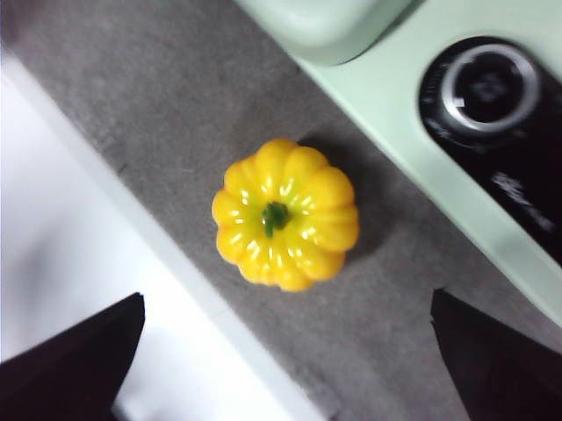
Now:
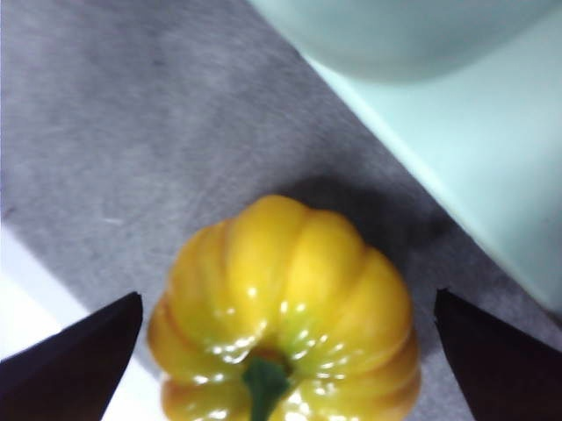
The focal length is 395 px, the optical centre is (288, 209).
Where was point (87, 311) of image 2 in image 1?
[165, 230]
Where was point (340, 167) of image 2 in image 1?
[321, 132]
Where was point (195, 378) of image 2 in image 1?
[237, 221]
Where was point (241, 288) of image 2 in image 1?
[261, 176]
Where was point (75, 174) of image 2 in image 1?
[167, 142]
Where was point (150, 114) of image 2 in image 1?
[215, 105]
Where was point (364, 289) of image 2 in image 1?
[323, 173]
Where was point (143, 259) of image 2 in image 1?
[203, 193]
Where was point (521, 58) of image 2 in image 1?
[378, 56]
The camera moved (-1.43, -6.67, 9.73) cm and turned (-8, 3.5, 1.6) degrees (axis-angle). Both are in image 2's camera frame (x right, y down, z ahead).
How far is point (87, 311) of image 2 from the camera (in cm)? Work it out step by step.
Same point in image 1: (165, 230)
Lens distortion: small
Corrected for the turn = (165, 230) rotated by (8, -3.5, -1.6) degrees = (138, 178)
Disparity in y = 178 - 311 = -133 px
Pixels from centre = 178 - 209 = -31 px
Depth = (focal length * move down - pixels from centre * move ahead) / disparity = (395 * (-6.67) - (-31) * 9.73) / (-133) = (-2634.65 - (-301.63)) / (-133) = -2333.02 / (-133) = 17.5 cm
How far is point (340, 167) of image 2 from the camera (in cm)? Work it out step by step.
Same point in image 1: (321, 132)
Lens distortion: small
Corrected for the turn = (321, 132) rotated by (8, -3.5, -1.6) degrees = (295, 72)
Disparity in y = 72 - 167 = -95 px
Pixels from centre = 72 - 209 = -137 px
Depth = (focal length * move down - pixels from centre * move ahead) / disparity = (395 * (-6.67) - (-137) * 9.73) / (-95) = (-2634.65 - (-1333.01)) / (-95) = -1301.64 / (-95) = 13.7 cm
